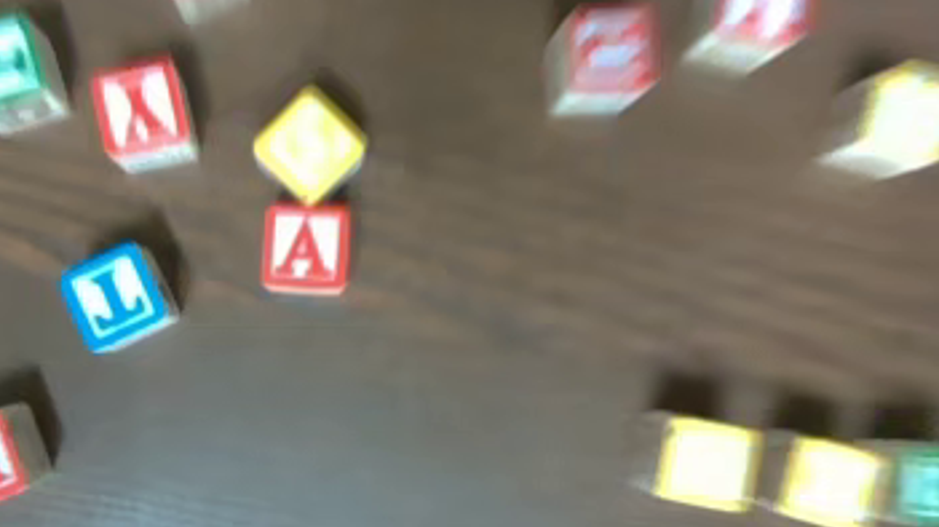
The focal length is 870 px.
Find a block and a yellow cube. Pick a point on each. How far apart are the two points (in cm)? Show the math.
Block: at (121, 300), depth ≈ 30.9 cm
Yellow cube: at (311, 145), depth ≈ 31.5 cm
Gap in the image plane ≈ 8.7 cm
Depth gap = 31.5 - 30.9 = 0.6 cm
Distance = √(gap in the image plane² + depth gap²) = √(8.7² + 0.6²) = 8.7 cm
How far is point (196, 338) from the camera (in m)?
0.340
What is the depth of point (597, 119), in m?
0.350
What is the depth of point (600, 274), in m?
0.348
